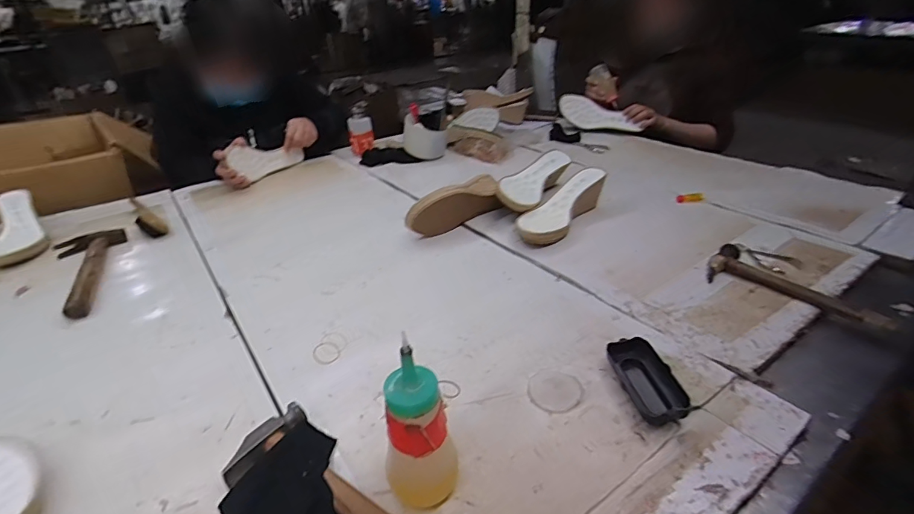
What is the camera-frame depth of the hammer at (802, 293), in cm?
65.8
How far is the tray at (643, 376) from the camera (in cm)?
50.8
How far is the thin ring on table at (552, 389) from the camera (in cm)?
51.9
